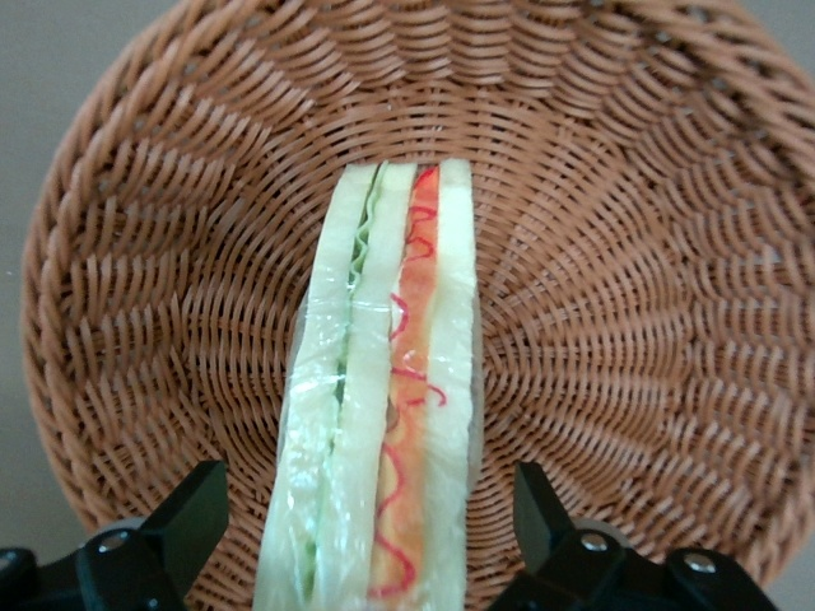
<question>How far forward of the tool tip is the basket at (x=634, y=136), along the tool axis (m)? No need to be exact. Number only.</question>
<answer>0.04</answer>
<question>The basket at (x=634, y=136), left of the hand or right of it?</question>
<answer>right</answer>
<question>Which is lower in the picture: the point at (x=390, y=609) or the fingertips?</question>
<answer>the point at (x=390, y=609)</answer>
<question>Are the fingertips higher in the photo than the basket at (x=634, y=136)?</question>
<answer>no</answer>
